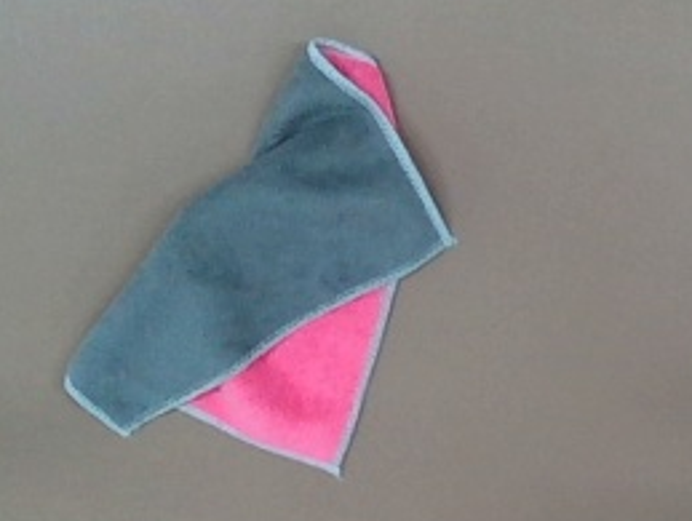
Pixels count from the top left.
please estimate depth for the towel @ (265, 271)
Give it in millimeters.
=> About 600 millimetres.
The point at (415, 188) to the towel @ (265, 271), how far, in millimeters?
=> About 98 millimetres.
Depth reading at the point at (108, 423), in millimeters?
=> About 633 millimetres.
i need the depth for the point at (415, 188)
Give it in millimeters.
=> About 579 millimetres.
